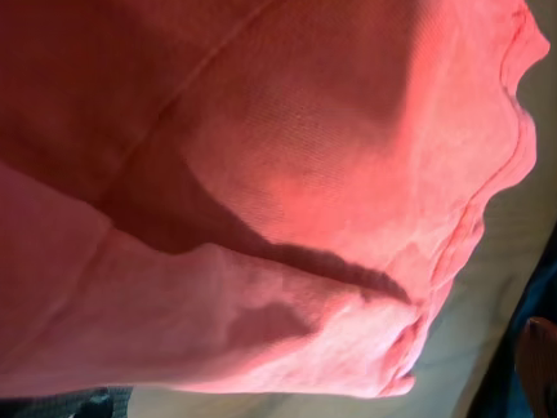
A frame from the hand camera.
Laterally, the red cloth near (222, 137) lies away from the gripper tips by 23 mm to the left.
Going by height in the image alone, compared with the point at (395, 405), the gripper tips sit higher.
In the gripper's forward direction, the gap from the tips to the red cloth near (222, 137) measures 21 mm.
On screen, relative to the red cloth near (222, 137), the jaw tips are lower.
